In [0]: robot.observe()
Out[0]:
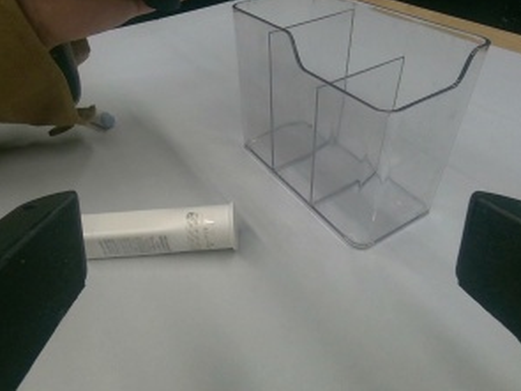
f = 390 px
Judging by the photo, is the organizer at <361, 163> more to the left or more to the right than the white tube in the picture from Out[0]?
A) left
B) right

B) right

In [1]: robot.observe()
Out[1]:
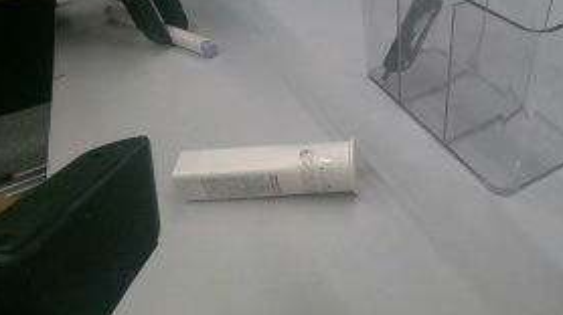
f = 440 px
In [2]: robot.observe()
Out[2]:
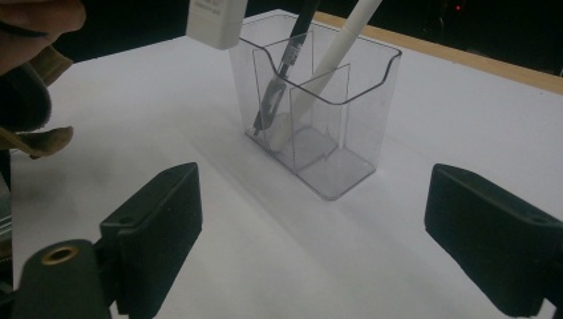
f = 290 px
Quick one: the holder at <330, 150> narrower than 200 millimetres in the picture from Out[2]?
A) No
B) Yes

B) Yes

